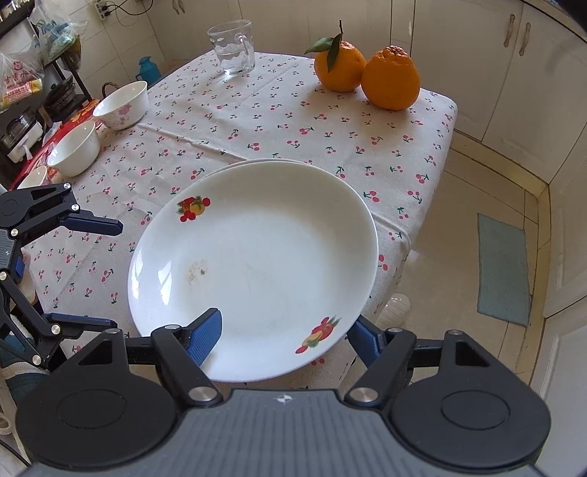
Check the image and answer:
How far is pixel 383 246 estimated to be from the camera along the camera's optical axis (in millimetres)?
228

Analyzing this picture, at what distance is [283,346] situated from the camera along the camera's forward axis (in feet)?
0.50

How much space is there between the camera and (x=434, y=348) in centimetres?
8.1

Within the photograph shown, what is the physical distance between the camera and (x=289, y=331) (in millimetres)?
159

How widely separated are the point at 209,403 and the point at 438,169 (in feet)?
1.06

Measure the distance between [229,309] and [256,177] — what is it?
0.10 meters

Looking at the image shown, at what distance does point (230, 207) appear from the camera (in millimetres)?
211

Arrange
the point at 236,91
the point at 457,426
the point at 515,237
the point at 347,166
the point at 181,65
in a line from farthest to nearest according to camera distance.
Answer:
the point at 181,65 → the point at 515,237 → the point at 236,91 → the point at 347,166 → the point at 457,426

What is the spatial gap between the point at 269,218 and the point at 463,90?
3.476 feet

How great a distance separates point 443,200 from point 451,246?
19.2cm

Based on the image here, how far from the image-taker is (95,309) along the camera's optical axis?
9.11 inches

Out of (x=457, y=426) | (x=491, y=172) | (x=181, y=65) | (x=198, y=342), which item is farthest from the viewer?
(x=181, y=65)

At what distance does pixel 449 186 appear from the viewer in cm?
90.2

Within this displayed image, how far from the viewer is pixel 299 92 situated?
1.193ft

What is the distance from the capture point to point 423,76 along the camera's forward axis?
809mm

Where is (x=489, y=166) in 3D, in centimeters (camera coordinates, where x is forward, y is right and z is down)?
(91.1, 90.2, -37.6)

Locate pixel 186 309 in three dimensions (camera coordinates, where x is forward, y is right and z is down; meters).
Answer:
(0.178, -0.067, 0.040)

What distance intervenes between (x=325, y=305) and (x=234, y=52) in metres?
0.45

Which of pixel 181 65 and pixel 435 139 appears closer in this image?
pixel 435 139

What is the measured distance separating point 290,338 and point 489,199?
3.621ft

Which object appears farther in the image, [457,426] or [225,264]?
[225,264]

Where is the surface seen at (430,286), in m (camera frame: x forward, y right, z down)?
(0.747, 0.446, 0.105)

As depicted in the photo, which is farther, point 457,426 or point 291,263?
point 291,263
